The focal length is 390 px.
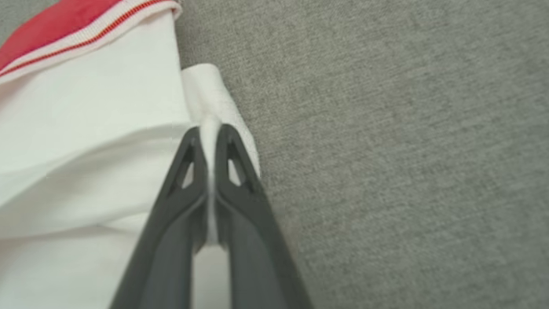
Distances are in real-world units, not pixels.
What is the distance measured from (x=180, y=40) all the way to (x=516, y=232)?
0.420ft

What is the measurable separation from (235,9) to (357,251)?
10.5 cm

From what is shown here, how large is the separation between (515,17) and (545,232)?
0.069 metres

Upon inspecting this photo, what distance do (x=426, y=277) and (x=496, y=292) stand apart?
0.015 meters

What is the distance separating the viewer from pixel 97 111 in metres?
0.123

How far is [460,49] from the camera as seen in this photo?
0.135 m

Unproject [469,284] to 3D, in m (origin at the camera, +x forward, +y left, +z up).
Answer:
(0.109, -0.047, -0.031)

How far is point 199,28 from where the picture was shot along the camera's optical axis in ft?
0.520

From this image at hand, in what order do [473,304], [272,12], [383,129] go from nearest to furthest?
[473,304], [383,129], [272,12]

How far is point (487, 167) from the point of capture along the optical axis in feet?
0.391

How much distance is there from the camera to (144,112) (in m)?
0.121

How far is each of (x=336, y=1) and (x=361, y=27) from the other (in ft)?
0.054

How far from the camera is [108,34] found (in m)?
0.132

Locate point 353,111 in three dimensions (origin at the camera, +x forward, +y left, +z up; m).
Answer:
(0.131, -0.025, 0.014)

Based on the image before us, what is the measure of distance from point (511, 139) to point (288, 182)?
0.205ft

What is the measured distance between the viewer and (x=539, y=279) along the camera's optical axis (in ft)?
0.352

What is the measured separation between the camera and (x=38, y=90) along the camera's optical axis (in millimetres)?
126

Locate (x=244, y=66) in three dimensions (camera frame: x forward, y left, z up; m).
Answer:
(0.146, 0.011, 0.033)

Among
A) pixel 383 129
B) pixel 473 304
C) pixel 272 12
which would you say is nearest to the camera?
pixel 473 304

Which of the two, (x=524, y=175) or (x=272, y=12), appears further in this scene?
(x=272, y=12)

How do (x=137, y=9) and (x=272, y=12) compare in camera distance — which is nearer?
(x=137, y=9)

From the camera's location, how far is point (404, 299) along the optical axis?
10.9 cm

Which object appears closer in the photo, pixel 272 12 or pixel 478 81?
pixel 478 81
